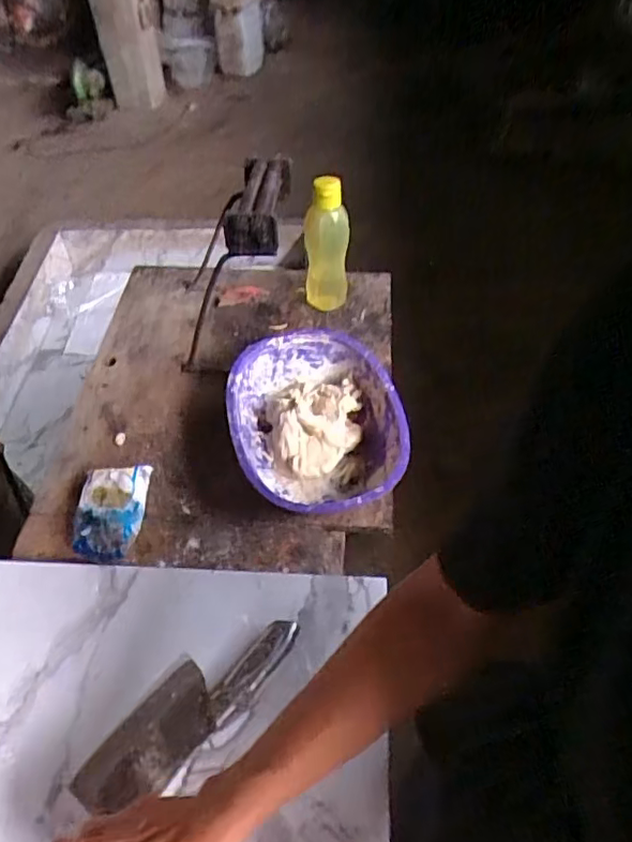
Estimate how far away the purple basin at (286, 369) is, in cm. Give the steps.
Edge pixels: (227, 422), (407, 422)
True size parallel to the image plane ~ 24.5 cm
Size in pixels = 407 - 227 = 180 px
Focal length ~ 610 px
Depth = focal length * true size / size in pixels = 610 * 24.5 / 180 = 83.0 cm
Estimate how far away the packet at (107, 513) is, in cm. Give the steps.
Edge pixels: (118, 468), (100, 562)
True size parallel to the image plane ~ 12.1 cm
Size in pixels = sqrt((118 - 100)**2 + (562 - 468)**2) = 96 px
Depth = focal length * true size / size in pixels = 610 * 12.1 / 96 = 76.9 cm
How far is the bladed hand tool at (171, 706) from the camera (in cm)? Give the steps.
Edge pixels: (283, 620), (92, 815)
True size parallel to the image plane ~ 27.6 cm
Size in pixels = sqrt((283 - 92)**2 + (815 - 620)**2) = 273 px
Depth = focal length * true size / size in pixels = 610 * 27.6 / 273 = 61.7 cm
